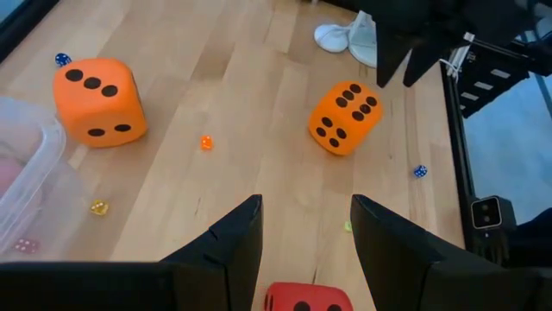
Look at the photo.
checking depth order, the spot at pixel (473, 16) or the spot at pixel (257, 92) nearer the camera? The spot at pixel (473, 16).
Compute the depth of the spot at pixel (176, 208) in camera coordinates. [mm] About 352 mm.
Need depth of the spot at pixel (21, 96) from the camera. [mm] About 370 mm.
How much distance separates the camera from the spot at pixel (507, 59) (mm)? About 621 mm.
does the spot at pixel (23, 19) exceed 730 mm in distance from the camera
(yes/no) No.
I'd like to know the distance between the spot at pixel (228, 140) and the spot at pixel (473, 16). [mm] About 322 mm.
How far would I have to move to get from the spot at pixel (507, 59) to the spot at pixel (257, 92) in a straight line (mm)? About 583 mm.
